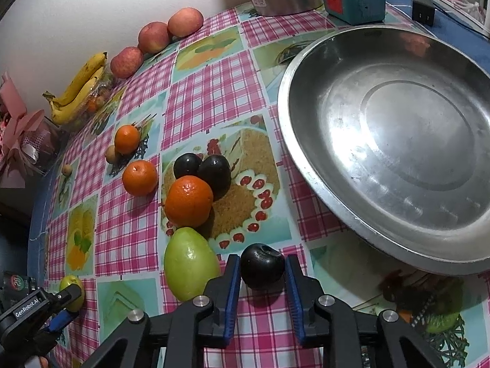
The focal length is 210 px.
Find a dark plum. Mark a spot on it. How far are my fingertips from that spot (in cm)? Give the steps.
Where the fingertips would meet: pixel (262, 264), depth: about 12.9 cm
Dark plum: pixel (262, 265), depth: about 11.7 cm
Ahead = object depth - fingertip depth = 11.7 - 12.9 = -1.2 cm
Right of the fingertips: about 0.0 cm
Down from the fingertips: about -0.3 cm
Distance = sqrt(ahead^2 + right^2 + down^2) = sqrt((-1.2)^2 + 0.0^2 + (-0.3)^2) = 1.2 cm
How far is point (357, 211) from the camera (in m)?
0.111
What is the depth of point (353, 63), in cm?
16.0
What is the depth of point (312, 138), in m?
0.141
